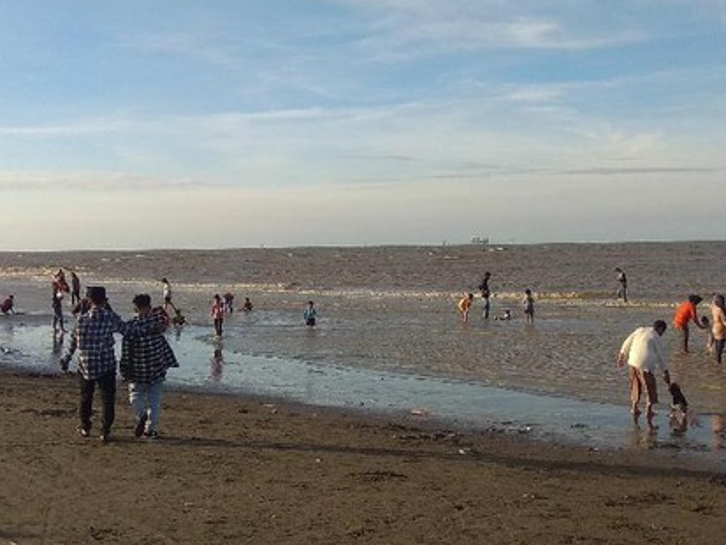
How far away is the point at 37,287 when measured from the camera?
214ft

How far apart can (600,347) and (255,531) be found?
60.1ft

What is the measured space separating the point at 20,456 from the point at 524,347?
16.8m

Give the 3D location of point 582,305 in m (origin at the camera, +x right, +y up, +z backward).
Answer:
(10.09, -1.50, -42.81)

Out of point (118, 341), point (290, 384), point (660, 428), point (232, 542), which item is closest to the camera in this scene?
point (232, 542)

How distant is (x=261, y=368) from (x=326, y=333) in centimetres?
886

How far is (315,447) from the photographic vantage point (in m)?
11.8

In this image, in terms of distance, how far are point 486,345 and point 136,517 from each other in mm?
18419

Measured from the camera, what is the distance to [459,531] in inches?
313

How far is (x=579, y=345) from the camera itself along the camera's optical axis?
25358 mm

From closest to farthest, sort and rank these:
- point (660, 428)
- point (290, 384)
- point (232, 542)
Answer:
point (232, 542), point (660, 428), point (290, 384)

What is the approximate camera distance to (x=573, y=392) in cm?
1704

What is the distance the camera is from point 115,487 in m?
9.30

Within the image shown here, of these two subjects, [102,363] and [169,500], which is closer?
[169,500]

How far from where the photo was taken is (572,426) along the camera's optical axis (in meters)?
13.6

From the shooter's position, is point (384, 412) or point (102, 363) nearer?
point (102, 363)

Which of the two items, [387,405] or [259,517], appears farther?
[387,405]

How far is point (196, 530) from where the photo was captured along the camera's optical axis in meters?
7.91

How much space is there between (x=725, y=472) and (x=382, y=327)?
21.9 m

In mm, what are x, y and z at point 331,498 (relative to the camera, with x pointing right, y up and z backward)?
(-292, -2149, -9093)

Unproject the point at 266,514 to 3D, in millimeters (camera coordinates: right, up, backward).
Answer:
(-840, -2121, -8432)

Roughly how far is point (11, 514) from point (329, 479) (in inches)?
122

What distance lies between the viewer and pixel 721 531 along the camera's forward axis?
313 inches
